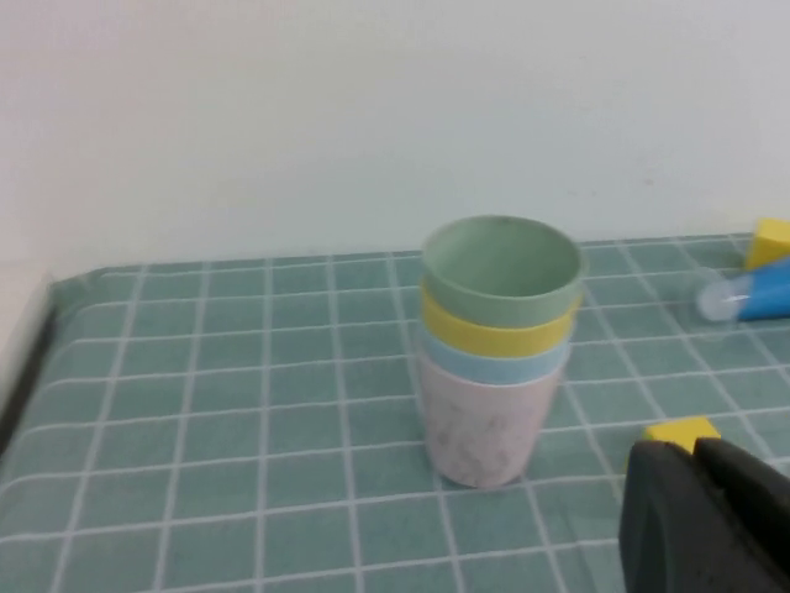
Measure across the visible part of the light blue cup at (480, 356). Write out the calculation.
Actual size ≈ 6.7 cm
Edge pixels: (425, 351), (559, 364)
Apparent size = sqrt((559 - 425)^2 + (364 - 351)^2) = 135 px
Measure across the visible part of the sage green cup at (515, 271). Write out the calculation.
Actual size ≈ 7.6 cm
Edge pixels: (425, 271), (584, 271)
Apparent size = 584 - 425 = 159 px
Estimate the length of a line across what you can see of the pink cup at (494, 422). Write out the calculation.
Actual size ≈ 6.2 cm
Edge pixels: (425, 418), (541, 426)
Apparent size = sqrt((541 - 425)^2 + (426 - 418)^2) = 116 px
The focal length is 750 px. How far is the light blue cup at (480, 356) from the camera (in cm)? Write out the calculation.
Depth = focal length * actual size / apparent size = 750 * 6.7 / 135 = 37.2 cm
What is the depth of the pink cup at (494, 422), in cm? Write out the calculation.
Depth = focal length * actual size / apparent size = 750 * 6.2 / 116 = 40.1 cm
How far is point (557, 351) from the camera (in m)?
0.369
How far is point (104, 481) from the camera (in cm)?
43.3
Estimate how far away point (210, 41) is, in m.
0.550
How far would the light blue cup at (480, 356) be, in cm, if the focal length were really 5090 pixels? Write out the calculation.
Depth = focal length * actual size / apparent size = 5090 * 6.7 / 135 = 252.6 cm
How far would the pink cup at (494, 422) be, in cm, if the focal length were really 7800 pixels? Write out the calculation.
Depth = focal length * actual size / apparent size = 7800 * 6.2 / 116 = 416.9 cm
